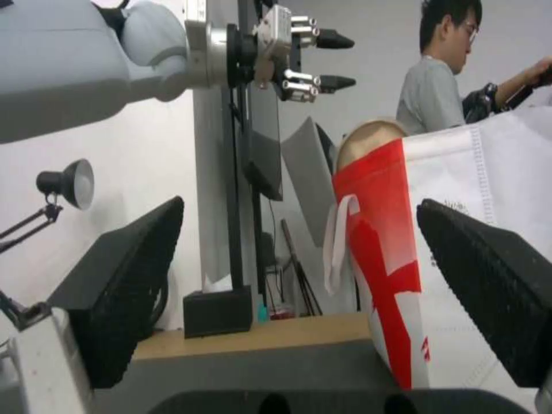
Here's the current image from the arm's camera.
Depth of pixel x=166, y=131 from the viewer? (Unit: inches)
Estimated at 40.2 inches.
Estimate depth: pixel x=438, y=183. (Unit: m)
Around 0.306 metres.
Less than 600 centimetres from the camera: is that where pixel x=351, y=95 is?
Yes.
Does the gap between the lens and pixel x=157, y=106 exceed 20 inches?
Yes.
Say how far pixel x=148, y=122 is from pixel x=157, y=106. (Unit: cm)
Around 5.8 centimetres, point to point.
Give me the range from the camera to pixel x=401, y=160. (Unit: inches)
Somewhere near 12.5 inches.
